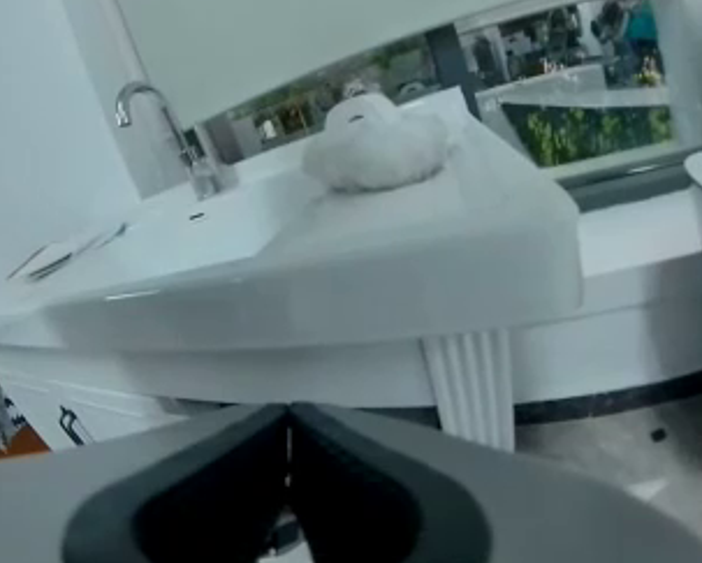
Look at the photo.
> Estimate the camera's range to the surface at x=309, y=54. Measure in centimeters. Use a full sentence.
The distance between the lens and the surface at x=309, y=54 is 67.1 cm.
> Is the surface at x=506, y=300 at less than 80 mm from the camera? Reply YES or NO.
NO
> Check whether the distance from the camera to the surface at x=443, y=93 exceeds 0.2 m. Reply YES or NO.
YES
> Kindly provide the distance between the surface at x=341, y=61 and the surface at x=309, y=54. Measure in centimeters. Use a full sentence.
The distance separating the surface at x=341, y=61 and the surface at x=309, y=54 is roughly 7.6 cm.
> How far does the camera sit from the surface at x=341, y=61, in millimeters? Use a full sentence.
The distance between the lens and the surface at x=341, y=61 is 674 mm.
